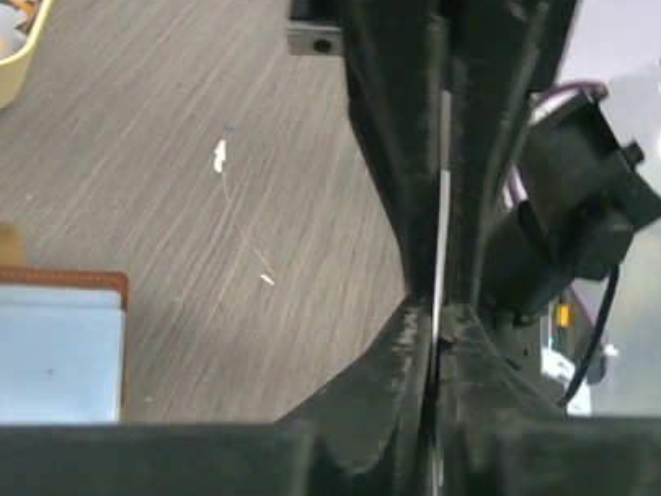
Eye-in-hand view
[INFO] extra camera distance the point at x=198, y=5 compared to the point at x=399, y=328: 407 millimeters
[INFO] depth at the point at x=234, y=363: 358 millimeters
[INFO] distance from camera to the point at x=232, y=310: 377 millimeters
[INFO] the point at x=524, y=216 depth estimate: 428 millimeters
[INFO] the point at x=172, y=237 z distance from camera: 388 millimeters
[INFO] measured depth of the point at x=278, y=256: 414 millimeters
